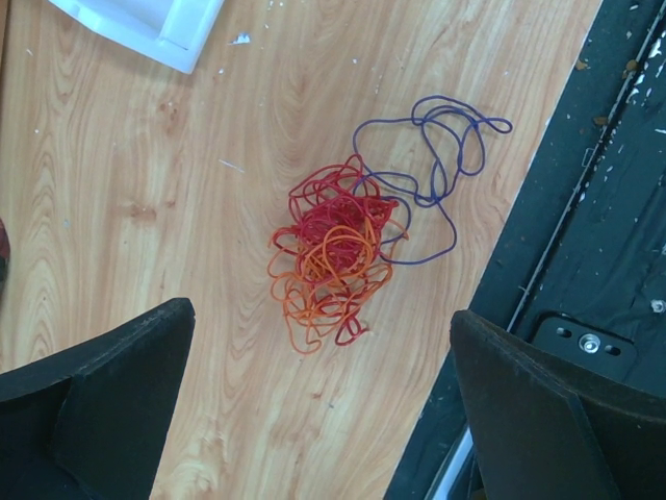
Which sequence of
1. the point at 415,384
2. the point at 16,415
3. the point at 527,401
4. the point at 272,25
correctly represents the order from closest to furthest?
the point at 16,415 < the point at 527,401 < the point at 272,25 < the point at 415,384

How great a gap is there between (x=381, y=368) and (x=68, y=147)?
329mm

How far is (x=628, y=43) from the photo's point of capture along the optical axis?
0.943 ft

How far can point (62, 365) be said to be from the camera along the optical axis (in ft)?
0.28

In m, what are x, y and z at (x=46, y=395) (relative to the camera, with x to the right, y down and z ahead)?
(-0.046, 0.023, 0.070)

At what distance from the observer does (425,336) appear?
36.0 centimetres

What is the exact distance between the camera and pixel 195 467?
44.4 cm

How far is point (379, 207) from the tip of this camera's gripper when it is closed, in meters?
0.20

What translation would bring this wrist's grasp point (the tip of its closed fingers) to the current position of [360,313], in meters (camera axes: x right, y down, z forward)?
(0.026, 0.031, 0.217)

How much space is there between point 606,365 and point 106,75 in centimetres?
44.6

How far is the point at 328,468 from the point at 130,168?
0.32 m

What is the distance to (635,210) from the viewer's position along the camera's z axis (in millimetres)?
305

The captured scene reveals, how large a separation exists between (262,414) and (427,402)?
15.0 centimetres

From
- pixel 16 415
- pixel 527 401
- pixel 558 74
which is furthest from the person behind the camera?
pixel 558 74

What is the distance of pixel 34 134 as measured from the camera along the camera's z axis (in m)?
0.39

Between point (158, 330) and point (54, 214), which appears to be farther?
point (54, 214)

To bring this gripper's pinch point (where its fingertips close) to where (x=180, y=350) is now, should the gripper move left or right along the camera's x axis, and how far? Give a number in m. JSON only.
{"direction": "left", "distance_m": 0.042}

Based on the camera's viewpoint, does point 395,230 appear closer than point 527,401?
No

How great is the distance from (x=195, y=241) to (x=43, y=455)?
0.32 metres

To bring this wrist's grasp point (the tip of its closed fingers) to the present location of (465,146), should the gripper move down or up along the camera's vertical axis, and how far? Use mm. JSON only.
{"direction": "up", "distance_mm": 93}

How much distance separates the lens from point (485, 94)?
307 millimetres

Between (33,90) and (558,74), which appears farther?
(33,90)

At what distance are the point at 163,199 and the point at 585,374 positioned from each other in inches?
13.84

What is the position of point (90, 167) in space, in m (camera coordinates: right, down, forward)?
(-0.211, -0.072, 0.384)

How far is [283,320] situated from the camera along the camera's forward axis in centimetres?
38.2

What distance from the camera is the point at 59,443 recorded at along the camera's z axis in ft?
0.24

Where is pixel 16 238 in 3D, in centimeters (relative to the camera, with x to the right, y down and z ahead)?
(-30.4, -1.1, 41.9)
